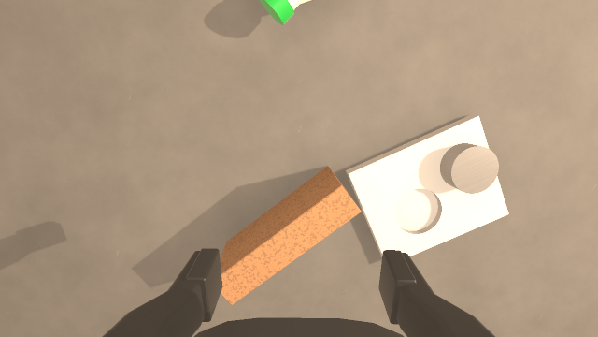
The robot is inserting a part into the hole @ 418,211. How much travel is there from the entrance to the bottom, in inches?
Approx. 0.3 inches

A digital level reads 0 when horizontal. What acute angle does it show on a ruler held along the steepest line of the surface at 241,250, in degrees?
Approx. 90 deg

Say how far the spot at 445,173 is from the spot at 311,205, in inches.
Approx. 5.8 inches

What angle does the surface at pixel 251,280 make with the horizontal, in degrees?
Approx. 0 deg

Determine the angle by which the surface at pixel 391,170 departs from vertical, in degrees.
Approx. 90 deg

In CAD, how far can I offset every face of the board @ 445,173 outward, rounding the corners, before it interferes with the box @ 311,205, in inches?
Approx. 0.3 inches

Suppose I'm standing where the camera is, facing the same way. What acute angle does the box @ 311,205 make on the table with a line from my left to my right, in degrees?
Approx. 37 deg

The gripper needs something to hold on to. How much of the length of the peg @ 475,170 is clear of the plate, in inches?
Approx. 0.9 inches

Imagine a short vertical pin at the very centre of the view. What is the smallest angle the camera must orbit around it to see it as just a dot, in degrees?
Approx. 13 deg

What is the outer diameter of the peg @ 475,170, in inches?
Approx. 1.8 inches

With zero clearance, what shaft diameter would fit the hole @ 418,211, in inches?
Approx. 2.0 inches

